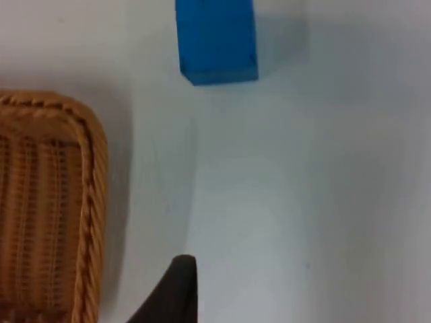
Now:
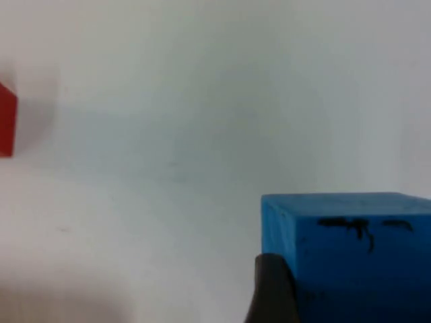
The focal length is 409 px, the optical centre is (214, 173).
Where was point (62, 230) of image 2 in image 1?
[55, 24]
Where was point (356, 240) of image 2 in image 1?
moved
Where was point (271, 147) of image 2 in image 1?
out of view
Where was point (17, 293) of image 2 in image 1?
[23, 88]
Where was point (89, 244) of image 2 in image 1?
[83, 36]
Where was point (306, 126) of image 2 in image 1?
out of view
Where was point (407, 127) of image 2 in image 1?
out of view
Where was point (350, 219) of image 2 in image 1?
moved
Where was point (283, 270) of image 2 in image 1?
on the gripper
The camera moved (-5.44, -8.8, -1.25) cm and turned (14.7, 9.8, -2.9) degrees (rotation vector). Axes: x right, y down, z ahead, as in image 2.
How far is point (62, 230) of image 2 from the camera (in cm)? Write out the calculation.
Match in image 1: (55, 24)
Lens distortion: small
Without the rotation = (55, 24) rotated by (-14.7, -9.8, 2.9) degrees = (-14, 118)
Parallax in y = 118 - 230 = -112 px
Pixels from centre = 118 - 173 = -55 px
Depth = (focal length × move down - pixels from centre × move ahead) / parallax = (409 × (-8.8) - (-55) × (-1.25)) / (-112) = (-3599.2 - 68.75) / (-112) = -3667.95 / (-112) = 32.7 cm
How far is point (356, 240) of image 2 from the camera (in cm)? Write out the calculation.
Match in image 1: it moved, so can't triangulate
Depth ≈ 10.0 cm
